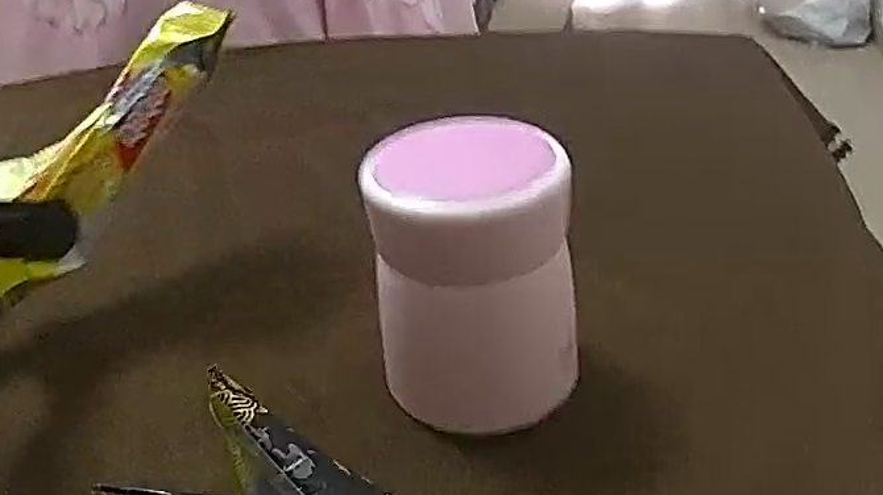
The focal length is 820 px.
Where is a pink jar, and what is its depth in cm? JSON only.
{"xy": [467, 202], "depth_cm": 17.1}
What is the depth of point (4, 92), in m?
0.50
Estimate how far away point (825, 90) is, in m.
1.35
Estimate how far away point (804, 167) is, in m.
0.30
